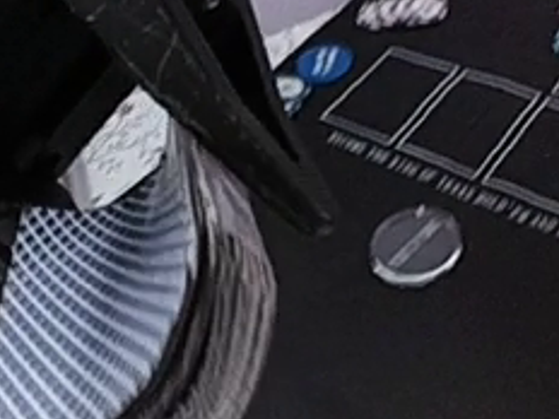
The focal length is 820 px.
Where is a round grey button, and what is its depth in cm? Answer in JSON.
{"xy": [418, 244], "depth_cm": 53.2}
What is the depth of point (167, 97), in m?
0.164
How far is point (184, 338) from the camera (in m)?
0.116
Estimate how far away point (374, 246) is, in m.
0.541
